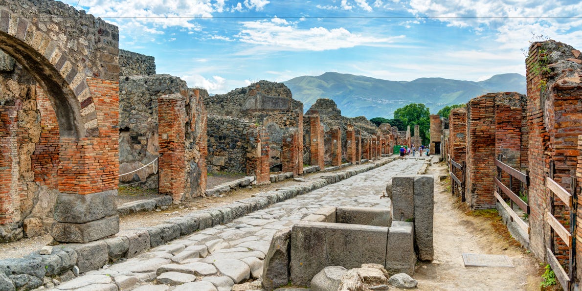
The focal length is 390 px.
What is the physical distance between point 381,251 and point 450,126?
1481cm

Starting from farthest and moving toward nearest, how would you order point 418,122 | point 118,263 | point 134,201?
1. point 418,122
2. point 134,201
3. point 118,263

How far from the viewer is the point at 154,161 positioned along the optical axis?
448 inches

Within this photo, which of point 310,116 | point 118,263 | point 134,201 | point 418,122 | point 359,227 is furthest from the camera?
point 418,122

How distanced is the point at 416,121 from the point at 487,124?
72244mm

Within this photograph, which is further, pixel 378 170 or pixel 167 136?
pixel 378 170

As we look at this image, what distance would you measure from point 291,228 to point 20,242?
5162 mm

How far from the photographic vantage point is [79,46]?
690 cm

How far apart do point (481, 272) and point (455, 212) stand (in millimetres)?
5284

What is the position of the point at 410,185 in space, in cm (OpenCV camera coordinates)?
(180, 60, 593)

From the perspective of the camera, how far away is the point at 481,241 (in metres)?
7.36

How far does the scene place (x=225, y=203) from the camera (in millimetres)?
11336

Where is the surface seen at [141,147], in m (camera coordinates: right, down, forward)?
(-4.68, 0.06, 12.29)

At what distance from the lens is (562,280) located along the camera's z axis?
4.24m

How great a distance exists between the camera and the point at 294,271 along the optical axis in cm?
515

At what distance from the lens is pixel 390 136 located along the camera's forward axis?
49.8 metres

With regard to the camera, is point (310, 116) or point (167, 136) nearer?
point (167, 136)

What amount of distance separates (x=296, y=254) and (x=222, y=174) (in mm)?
11925

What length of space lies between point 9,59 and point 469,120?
33.7 feet

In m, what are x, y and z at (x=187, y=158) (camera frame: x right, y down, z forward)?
(-2.92, 0.36, 11.11)

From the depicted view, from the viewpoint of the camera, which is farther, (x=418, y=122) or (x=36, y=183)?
(x=418, y=122)

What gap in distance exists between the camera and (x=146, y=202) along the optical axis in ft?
31.1

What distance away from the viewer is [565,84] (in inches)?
197
